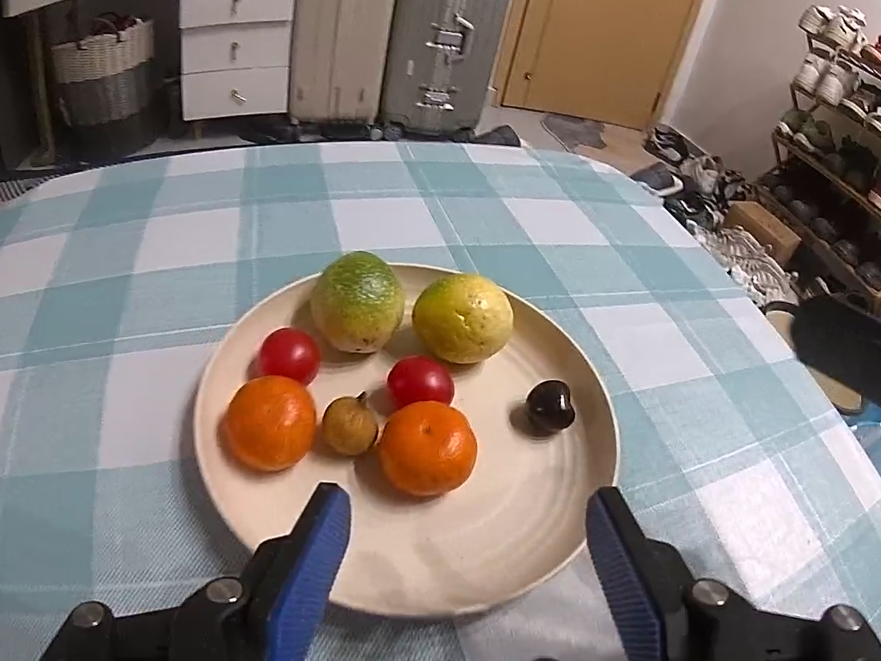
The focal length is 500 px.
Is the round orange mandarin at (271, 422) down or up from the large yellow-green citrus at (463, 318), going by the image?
down
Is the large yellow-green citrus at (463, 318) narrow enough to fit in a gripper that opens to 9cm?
yes
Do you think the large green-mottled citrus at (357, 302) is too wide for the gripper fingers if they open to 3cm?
yes
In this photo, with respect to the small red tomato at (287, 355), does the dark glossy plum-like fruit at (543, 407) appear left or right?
right
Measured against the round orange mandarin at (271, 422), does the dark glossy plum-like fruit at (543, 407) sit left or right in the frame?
right
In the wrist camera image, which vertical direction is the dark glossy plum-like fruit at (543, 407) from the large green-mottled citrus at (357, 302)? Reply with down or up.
down
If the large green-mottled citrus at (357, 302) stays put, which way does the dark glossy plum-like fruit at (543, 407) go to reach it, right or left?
left
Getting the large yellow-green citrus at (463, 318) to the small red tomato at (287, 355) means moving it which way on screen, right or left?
left
